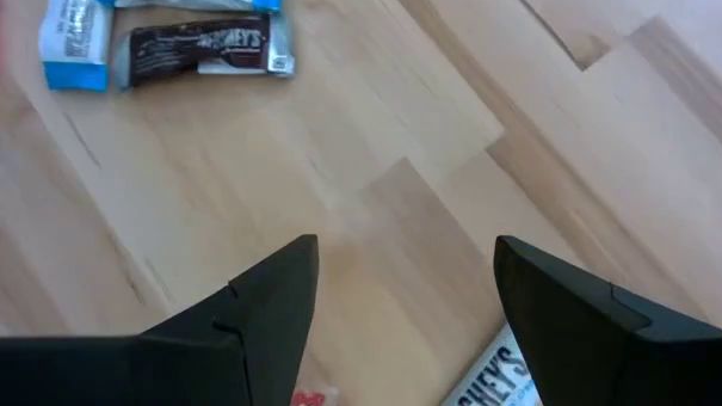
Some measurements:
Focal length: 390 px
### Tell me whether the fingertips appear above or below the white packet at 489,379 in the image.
above

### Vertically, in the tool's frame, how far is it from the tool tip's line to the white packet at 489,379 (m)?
0.071 m down

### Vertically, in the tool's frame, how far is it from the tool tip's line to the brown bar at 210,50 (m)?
0.054 m up

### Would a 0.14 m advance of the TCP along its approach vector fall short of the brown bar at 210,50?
no

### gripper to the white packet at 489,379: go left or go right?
right

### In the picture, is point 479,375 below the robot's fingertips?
yes

